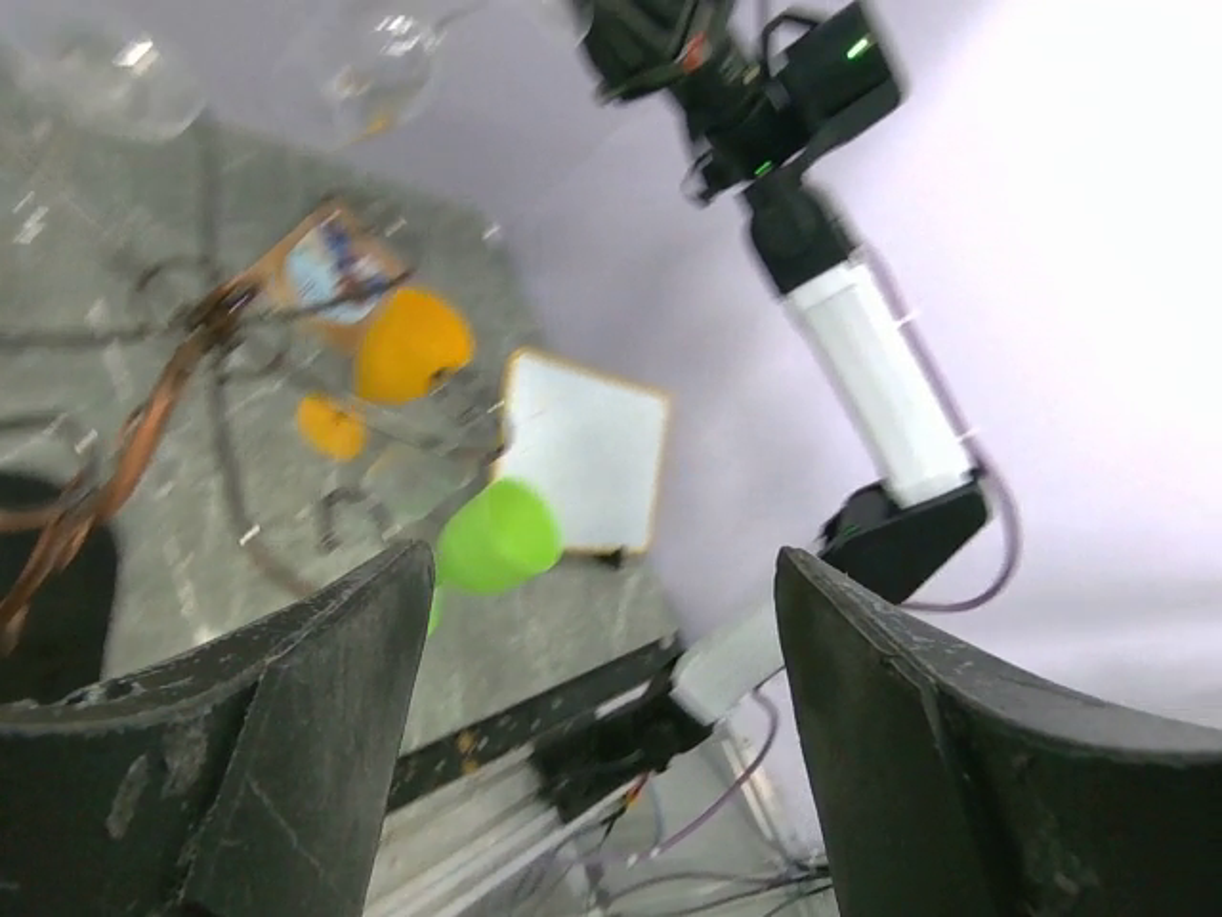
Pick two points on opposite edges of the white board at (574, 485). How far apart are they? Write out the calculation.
Actual span ~ 21.0 cm
Edges: (565, 550), (591, 370)
Span in the image = sqrt((591 - 565)**2 + (550 - 370)**2) = 182 px
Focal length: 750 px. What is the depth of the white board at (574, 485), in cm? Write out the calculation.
Distance from the camera = focal length * actual span / span in the image = 750 * 21.0 / 182 = 86.5 cm
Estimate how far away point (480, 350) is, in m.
0.980
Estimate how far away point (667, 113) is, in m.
1.036
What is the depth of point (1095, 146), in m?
0.789
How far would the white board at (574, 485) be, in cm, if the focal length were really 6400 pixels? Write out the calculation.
Distance from the camera = focal length * actual span / span in the image = 6400 * 21.0 / 182 = 738.5 cm
